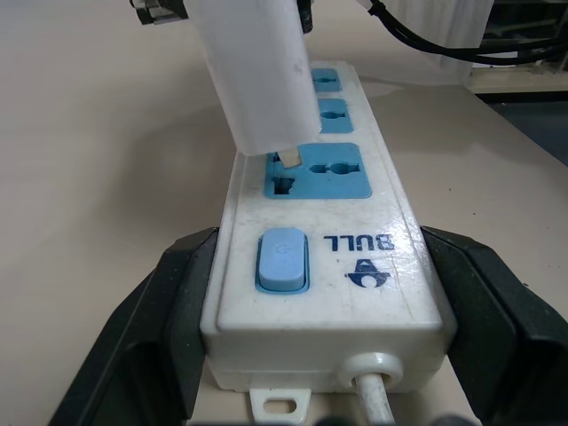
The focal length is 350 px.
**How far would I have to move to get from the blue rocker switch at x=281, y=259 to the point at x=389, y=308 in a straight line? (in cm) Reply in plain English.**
Straight-line distance, the blue rocker switch at x=281, y=259 to the point at x=389, y=308: 2.7 centimeters.

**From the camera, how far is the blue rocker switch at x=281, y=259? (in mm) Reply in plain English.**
The estimated depth of the blue rocker switch at x=281, y=259 from the camera is 84 millimeters.

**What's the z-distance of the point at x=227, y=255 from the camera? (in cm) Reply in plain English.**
The z-distance from the camera to the point at x=227, y=255 is 9.1 centimeters.

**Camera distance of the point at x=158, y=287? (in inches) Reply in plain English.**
Seen from the camera, the point at x=158, y=287 lies at a depth of 2.8 inches.

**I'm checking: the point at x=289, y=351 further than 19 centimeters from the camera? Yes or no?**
No

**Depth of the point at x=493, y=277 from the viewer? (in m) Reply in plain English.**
From the lens, the point at x=493, y=277 is about 0.069 meters away.

